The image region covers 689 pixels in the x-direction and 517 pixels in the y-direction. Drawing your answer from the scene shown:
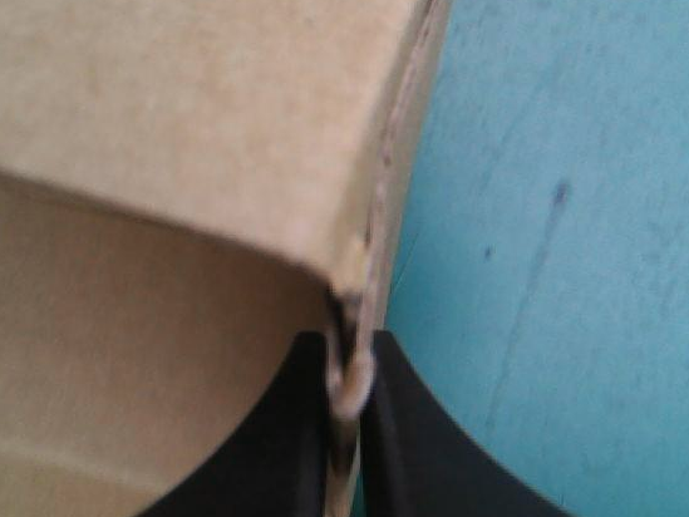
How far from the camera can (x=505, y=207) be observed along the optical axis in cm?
25.8

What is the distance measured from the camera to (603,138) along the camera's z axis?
25.2 cm

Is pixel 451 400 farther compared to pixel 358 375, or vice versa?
pixel 451 400

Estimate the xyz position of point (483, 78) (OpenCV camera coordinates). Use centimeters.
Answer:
(5.8, -7.5, 25.3)

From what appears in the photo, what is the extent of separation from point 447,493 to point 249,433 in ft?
0.092

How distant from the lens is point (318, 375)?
10.1cm

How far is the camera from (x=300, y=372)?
10.2 cm

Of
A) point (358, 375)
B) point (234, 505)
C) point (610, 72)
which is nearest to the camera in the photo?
point (234, 505)

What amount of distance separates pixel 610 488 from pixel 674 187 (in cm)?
12.6

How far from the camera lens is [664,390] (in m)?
0.260

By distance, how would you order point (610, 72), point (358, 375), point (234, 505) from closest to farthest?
point (234, 505) → point (358, 375) → point (610, 72)

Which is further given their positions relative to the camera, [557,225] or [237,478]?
[557,225]

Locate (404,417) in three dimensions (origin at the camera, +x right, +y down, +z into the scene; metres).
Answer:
(0.008, 0.022, 0.089)

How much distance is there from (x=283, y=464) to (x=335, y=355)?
32 millimetres

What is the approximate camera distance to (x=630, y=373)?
0.261 meters

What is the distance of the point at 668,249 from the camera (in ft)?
0.836

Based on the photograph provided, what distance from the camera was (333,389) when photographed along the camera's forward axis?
99 millimetres

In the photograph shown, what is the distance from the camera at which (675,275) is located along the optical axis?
0.255 m

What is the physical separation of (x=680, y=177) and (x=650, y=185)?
0.47 inches

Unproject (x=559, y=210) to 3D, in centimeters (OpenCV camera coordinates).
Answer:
(8.8, -2.0, 25.6)

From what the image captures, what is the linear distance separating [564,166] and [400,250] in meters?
0.075

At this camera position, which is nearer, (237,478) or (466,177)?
(237,478)

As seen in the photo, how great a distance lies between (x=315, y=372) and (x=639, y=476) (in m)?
0.217
